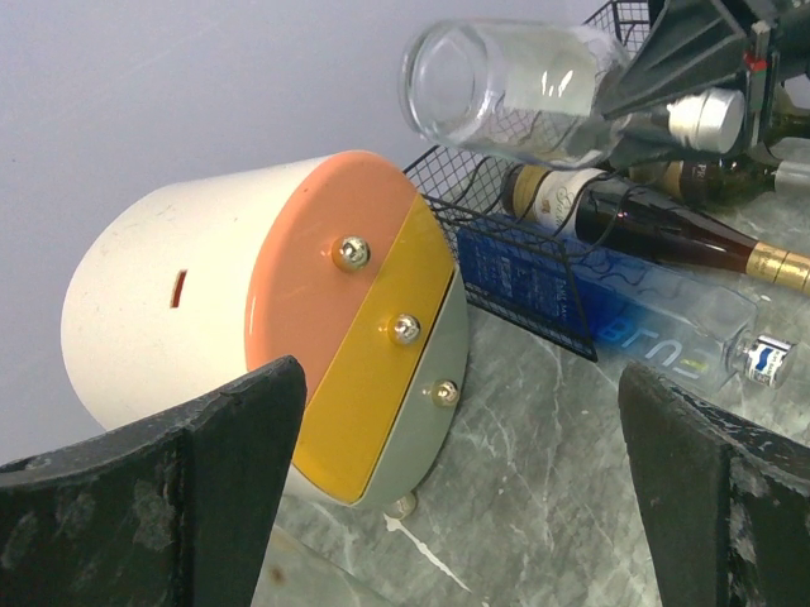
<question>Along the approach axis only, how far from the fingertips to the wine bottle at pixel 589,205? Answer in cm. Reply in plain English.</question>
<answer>Estimated 32.3 cm.</answer>
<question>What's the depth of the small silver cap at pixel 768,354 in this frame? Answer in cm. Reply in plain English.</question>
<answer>It's roughly 36.1 cm from the lens.</answer>
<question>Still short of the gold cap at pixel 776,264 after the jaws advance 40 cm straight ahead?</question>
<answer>No</answer>
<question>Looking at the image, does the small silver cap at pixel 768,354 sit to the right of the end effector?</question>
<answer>Yes</answer>
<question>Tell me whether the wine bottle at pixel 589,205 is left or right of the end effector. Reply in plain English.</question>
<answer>Right.</answer>
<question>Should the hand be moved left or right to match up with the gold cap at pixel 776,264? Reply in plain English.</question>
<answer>My answer: right.</answer>
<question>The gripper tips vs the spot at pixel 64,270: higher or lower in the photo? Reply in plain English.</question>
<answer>In the photo, the gripper tips appear lower than the spot at pixel 64,270.</answer>
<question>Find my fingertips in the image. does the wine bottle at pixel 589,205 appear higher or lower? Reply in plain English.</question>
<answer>The wine bottle at pixel 589,205 is higher in the image.</answer>
